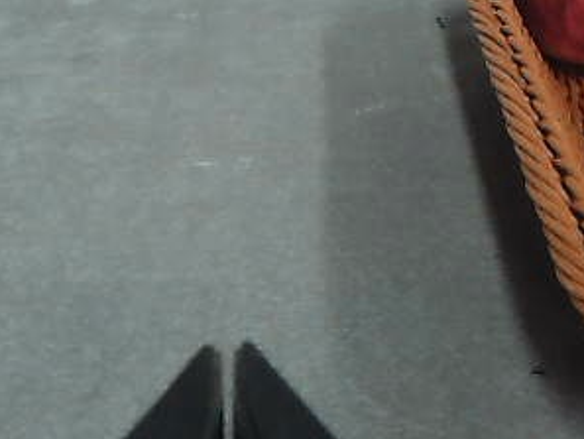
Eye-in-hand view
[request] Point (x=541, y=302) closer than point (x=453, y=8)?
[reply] Yes
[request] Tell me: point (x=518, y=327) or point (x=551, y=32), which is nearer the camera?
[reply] Point (x=518, y=327)
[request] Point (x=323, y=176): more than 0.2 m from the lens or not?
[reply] Yes
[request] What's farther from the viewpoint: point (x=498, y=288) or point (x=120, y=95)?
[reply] Point (x=120, y=95)
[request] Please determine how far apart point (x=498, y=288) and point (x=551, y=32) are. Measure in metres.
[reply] 0.128 m
